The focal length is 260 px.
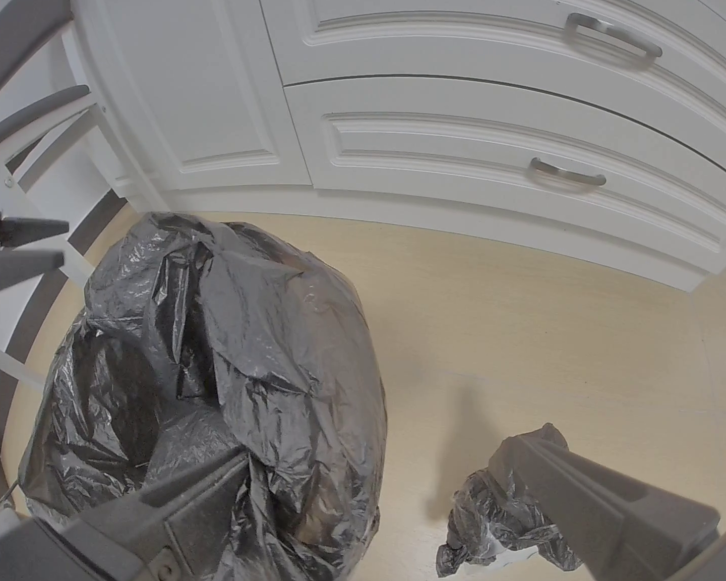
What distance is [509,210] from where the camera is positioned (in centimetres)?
37.0

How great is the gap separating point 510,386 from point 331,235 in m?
0.400

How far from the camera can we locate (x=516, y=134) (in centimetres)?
27.2

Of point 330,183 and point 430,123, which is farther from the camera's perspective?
point 330,183

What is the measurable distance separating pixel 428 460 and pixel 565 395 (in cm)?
20.4

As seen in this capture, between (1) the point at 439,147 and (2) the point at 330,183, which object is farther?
(2) the point at 330,183

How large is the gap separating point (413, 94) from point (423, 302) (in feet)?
0.937

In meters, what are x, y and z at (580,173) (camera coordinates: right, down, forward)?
(0.286, -0.165, 0.267)

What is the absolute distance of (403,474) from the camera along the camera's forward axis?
0.256 m

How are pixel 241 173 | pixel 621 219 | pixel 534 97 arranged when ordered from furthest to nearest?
pixel 241 173
pixel 621 219
pixel 534 97

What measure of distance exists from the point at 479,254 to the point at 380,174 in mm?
213

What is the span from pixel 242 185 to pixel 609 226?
2.252 feet

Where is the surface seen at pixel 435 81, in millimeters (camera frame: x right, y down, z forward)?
(81, -252, 260)

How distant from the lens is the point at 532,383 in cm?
28.7

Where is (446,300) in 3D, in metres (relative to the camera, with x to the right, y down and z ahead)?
(0.126, 0.015, 0.381)

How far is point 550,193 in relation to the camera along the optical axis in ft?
1.023

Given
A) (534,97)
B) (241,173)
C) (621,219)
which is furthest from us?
(241,173)

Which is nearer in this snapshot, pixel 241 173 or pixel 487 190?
pixel 487 190

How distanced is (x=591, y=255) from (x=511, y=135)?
0.887 feet

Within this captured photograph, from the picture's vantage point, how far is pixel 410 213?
45.3cm

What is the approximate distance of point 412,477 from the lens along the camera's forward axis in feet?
0.827

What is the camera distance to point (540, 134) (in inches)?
10.17

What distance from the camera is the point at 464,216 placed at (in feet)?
1.363
